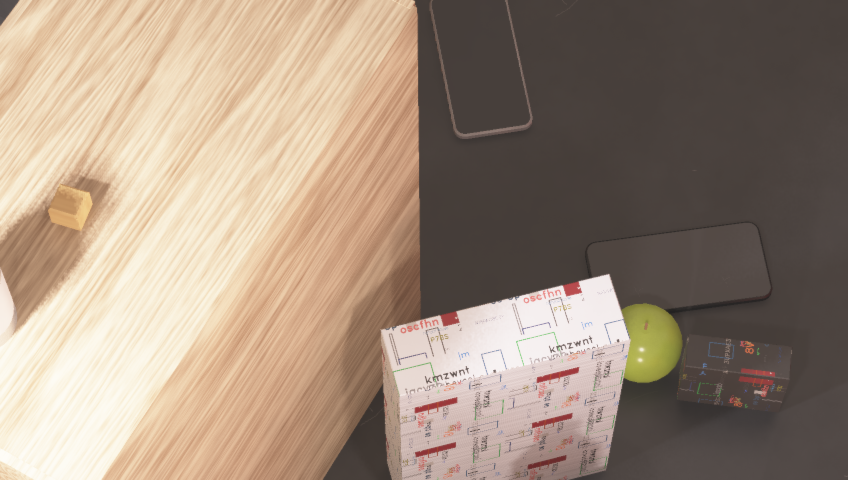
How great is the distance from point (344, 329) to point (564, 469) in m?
0.27

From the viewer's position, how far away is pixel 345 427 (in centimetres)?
207.8

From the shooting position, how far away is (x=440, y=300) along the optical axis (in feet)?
7.10

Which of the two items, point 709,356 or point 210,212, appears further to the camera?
point 709,356

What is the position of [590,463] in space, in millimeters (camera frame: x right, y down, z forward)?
(142, 191, 2068)

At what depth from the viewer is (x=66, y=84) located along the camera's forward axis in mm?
1639

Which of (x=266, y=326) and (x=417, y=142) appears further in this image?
(x=417, y=142)

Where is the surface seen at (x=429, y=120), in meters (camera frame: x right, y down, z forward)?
(0.005, -0.111, 2.243)

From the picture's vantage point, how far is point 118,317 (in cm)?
156.5

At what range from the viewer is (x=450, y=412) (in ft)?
6.14

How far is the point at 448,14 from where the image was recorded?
2.28 metres

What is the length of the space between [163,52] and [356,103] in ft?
0.45

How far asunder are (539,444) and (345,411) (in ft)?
0.57

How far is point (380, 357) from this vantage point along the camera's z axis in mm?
2073

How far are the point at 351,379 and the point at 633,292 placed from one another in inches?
11.60

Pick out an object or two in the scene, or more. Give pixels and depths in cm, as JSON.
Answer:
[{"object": "box", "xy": [507, 387], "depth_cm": 185.7}]

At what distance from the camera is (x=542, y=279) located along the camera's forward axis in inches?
85.58

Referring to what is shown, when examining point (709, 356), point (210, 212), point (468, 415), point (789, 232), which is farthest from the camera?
point (789, 232)
